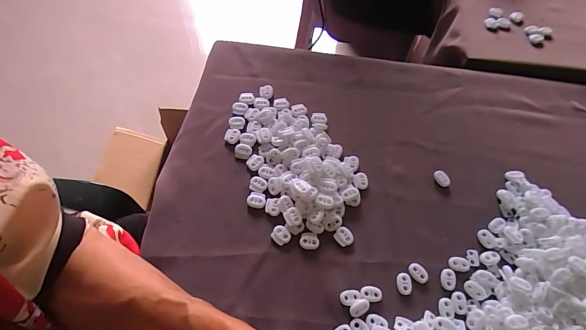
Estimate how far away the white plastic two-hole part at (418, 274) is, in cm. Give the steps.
Opposite edges: (410, 264), (426, 281)
Real size ≈ 2.7 cm
Size in pixels = √((426 - 410)² + (281 - 264)²) = 23 px
Focal length ≈ 340 px
Distance = focal length × real size / size in pixels = 340 × 2.7 / 23 = 39.9 cm
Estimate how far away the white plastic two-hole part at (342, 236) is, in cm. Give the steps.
Opposite edges: (337, 229), (350, 245)
Real size ≈ 2.4 cm
Size in pixels = √((350 - 337)² + (245 - 229)²) = 21 px
Distance = focal length × real size / size in pixels = 340 × 2.4 / 21 = 38.9 cm
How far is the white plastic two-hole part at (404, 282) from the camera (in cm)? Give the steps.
Opposite edges: (404, 272), (404, 295)
Real size ≈ 2.5 cm
Size in pixels = 295 - 272 = 23 px
Distance = focal length × real size / size in pixels = 340 × 2.5 / 23 = 37.0 cm
